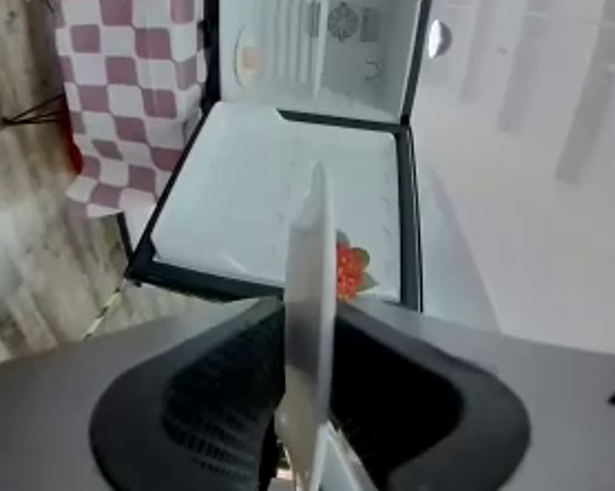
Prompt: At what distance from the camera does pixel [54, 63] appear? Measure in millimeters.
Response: I'd estimate 914 mm.

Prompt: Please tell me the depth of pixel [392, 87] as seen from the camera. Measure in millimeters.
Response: Estimated at 701 mm.

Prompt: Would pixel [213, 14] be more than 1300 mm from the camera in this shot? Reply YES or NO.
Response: NO

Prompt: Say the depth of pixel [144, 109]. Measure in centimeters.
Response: Depth: 62.0 cm.

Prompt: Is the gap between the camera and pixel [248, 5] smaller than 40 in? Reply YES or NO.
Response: YES

